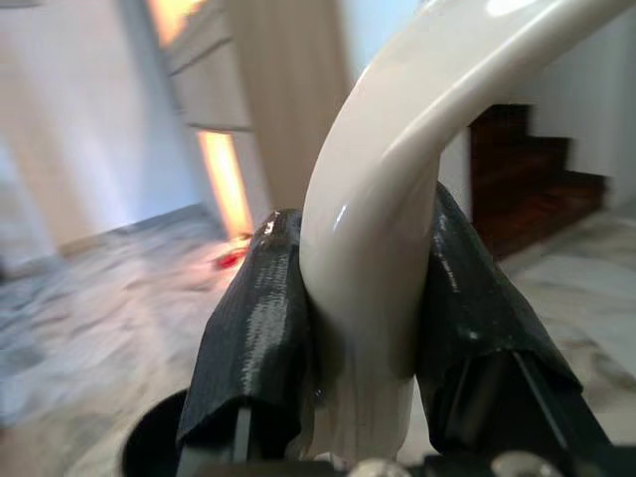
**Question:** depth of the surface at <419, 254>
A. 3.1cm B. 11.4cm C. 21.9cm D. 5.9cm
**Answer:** D.

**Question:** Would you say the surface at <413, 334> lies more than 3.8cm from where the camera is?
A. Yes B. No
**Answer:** A.

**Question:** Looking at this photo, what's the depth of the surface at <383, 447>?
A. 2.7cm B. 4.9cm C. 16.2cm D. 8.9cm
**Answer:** D.

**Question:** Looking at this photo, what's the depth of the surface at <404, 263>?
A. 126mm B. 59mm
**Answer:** B.

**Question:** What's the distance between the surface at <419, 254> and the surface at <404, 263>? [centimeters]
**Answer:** 0.3cm

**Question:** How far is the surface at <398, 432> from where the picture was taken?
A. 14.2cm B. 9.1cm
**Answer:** B.

